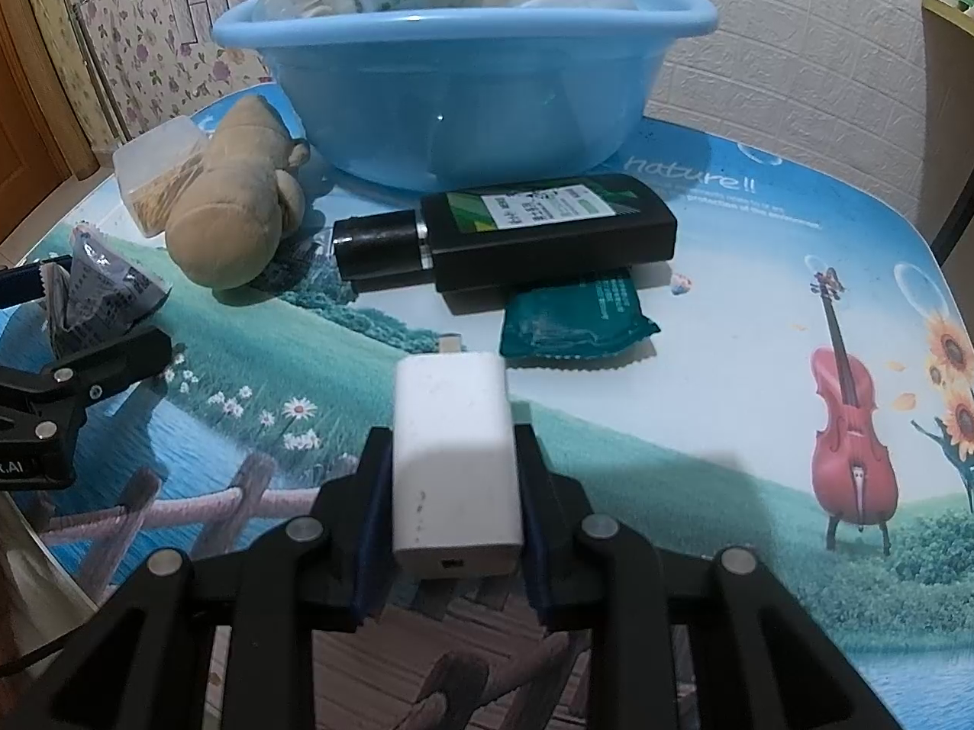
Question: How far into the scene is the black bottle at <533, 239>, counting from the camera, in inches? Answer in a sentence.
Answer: The camera is separated from the black bottle at <533, 239> by 5.7 inches.

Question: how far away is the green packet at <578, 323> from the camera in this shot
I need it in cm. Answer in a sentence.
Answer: The green packet at <578, 323> sits 14.8 centimeters from the camera.

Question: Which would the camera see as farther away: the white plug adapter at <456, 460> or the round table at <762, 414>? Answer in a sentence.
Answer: Of the white plug adapter at <456, 460> and the round table at <762, 414>, the camera is farther from the round table.

